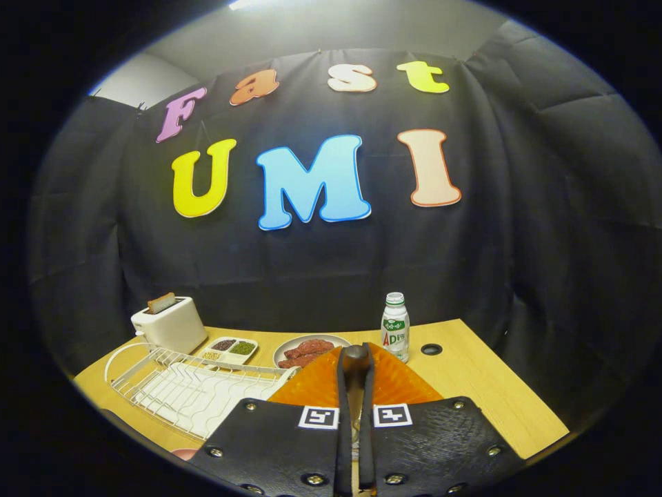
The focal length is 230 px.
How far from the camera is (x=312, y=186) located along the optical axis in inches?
24.58

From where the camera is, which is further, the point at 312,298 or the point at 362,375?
the point at 312,298

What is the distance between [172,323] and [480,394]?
0.731 m

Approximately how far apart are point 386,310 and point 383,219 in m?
0.305

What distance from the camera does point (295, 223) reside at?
64.2cm

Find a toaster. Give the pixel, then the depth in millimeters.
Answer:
(169, 323), 450 millimeters

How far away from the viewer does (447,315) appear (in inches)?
24.35

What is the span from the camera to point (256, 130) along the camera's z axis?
63.0 cm

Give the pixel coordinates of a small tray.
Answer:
(231,348)

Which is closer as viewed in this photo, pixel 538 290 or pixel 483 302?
pixel 538 290

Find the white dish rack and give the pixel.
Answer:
[184, 386]

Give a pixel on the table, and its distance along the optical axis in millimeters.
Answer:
[487,386], 266 millimeters

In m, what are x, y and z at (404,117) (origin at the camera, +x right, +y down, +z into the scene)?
(0.217, -0.485, 0.576)

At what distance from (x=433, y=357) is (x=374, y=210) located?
46.5cm

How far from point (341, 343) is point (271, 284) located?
29.3cm

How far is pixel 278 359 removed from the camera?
0.466 metres

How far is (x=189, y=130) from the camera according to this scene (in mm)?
653

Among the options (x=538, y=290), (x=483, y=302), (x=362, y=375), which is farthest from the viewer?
(x=483, y=302)

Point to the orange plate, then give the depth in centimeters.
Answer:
[391,383], 8.6 centimeters

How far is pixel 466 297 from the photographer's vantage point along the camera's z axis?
60.8 centimetres

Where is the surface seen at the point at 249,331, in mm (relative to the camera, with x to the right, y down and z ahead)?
(-275, 306, 662)

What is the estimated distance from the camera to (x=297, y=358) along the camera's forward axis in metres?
0.471

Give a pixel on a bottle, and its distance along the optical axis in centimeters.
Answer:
(395,324), 39.9 centimeters
